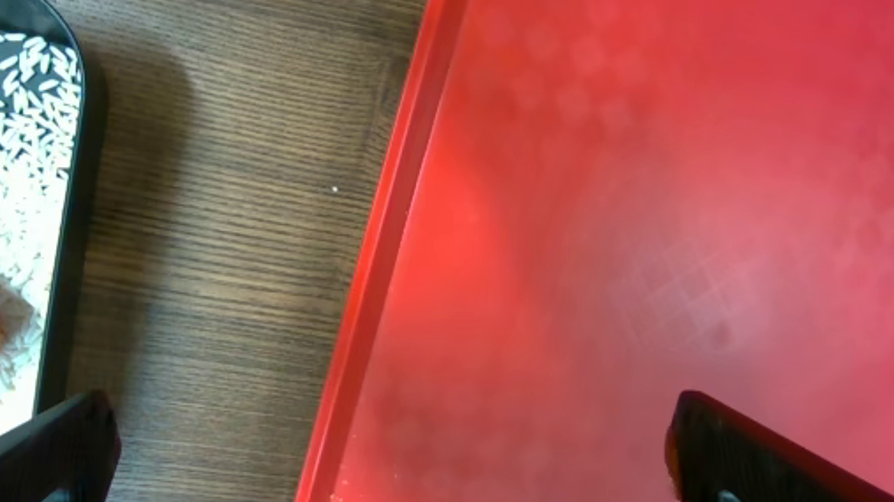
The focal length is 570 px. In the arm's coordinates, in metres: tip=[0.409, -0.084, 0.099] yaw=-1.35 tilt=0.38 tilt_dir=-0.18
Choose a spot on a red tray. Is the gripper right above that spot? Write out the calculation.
Red tray: pixel (665, 224)
Where the gripper would land: (347, 282)
Offset right in the image ≈ 0.121 m
Offset up in the image ≈ 0.020 m
Image right, in the arm's axes = (cos(yaw), sin(yaw)) = (cos(-1.35), sin(-1.35)) = (0.219, -0.976)
Image up, in the arm's axes = (-sin(yaw), cos(yaw)) = (0.976, 0.219)
Move = offset right * image right + offset up * image up = 0.121 * (0.219, -0.976) + 0.020 * (0.976, 0.219) = (0.046, -0.114) m
New position = tip + move = (0.409, -0.084) + (0.046, -0.114) = (0.455, -0.198) m
Length of the move = sqrt(0.046^2 + (-0.114)^2) = 0.123 m
Lined up (within 0.02 m)? 0.123 >= 0.02, so no
